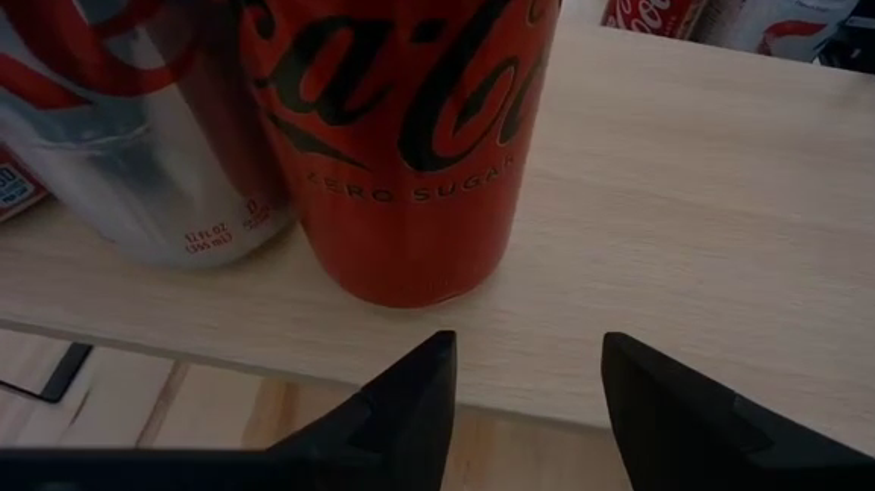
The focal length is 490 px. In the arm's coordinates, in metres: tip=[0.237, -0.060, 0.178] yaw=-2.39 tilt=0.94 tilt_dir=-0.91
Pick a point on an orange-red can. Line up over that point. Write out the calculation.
Orange-red can: at (398, 146)
Going straight down, the gripper lands at: (505, 416)
Offset right in the picture ≈ -0.031 m
Offset up in the picture ≈ 0.025 m
Picture right, in the arm's axes = (cos(yaw), sin(yaw)) = (cos(-2.39), sin(-2.39)) = (-0.731, -0.683)
Picture up, in the arm's axes = (-sin(yaw), cos(yaw)) = (0.683, -0.731)
Move = offset right × picture right + offset up × picture up = -0.031 × (-0.731, -0.683) + 0.025 × (0.683, -0.731) = (0.040, 0.003) m
Goal = tip + move = (0.237, -0.060) + (0.040, 0.003) = (0.277, -0.057) m
Distance to move = √(0.040² + 0.003²) = 0.040 m
Lined up already (within 0.02 m)? 0.040 ≥ 0.02, so no
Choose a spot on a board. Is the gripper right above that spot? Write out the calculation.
Board: at (713, 222)
Going straight down, the gripper lands at: (505, 416)
Offset right in the picture ≈ 0.082 m
Offset up in the picture ≈ 0.076 m
Picture right, in the arm's axes = (cos(yaw), sin(yaw)) = (cos(-2.39), sin(-2.39)) = (-0.731, -0.683)
Picture up, in the arm's axes = (-sin(yaw), cos(yaw)) = (0.683, -0.731)
Move = offset right × picture right + offset up × picture up = 0.082 × (-0.731, -0.683) + 0.076 × (0.683, -0.731) = (-0.008, -0.112) m
Goal = tip + move = (0.237, -0.060) + (-0.008, -0.112) = (0.229, -0.172) m
Distance to move = √((-0.008)² + (-0.112)²) = 0.112 m
Lined up (within 0.02 m)? 0.112 ≥ 0.02, so no
